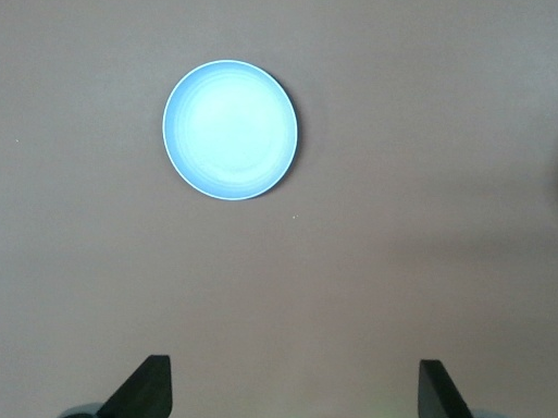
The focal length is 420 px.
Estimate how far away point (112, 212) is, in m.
0.68
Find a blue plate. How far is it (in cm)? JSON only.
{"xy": [230, 120], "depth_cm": 62.7}
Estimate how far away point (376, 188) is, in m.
0.64
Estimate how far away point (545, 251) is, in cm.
64.4
